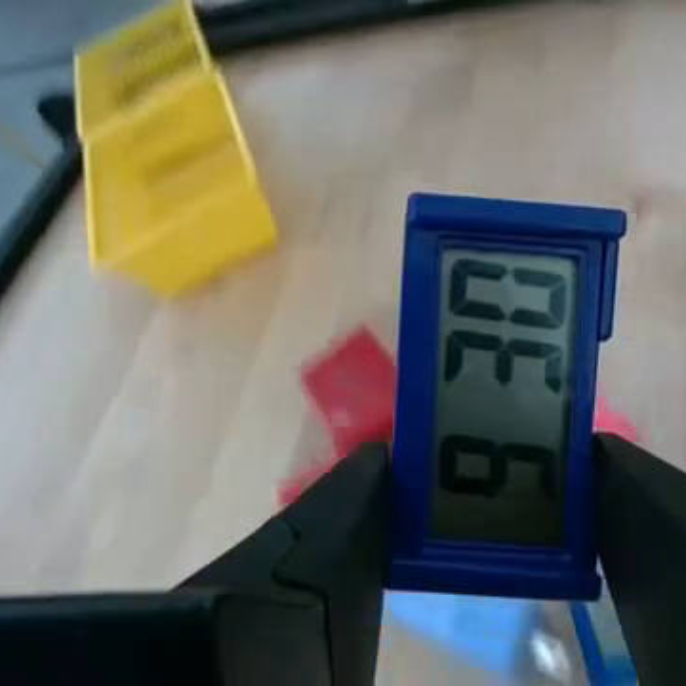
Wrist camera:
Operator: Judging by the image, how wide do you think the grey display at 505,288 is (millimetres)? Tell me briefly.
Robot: The grey display at 505,288 is approximately 20 mm in width.
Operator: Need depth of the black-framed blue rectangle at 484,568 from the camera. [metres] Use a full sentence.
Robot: The camera sees the black-framed blue rectangle at 484,568 at a depth of 0.091 m.
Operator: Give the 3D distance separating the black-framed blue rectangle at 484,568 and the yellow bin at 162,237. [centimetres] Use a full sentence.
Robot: Measured point to point, the black-framed blue rectangle at 484,568 and the yellow bin at 162,237 are 33.2 cm apart.
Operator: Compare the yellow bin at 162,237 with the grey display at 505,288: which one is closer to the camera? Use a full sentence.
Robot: Between the yellow bin at 162,237 and the grey display at 505,288, the one that comes first in depth is the grey display.
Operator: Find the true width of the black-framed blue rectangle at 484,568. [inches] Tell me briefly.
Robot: The black-framed blue rectangle at 484,568 is roughly 1.2 in across.
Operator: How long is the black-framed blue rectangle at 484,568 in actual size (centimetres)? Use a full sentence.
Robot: Physically, the black-framed blue rectangle at 484,568 is about 5.9 cm in length.
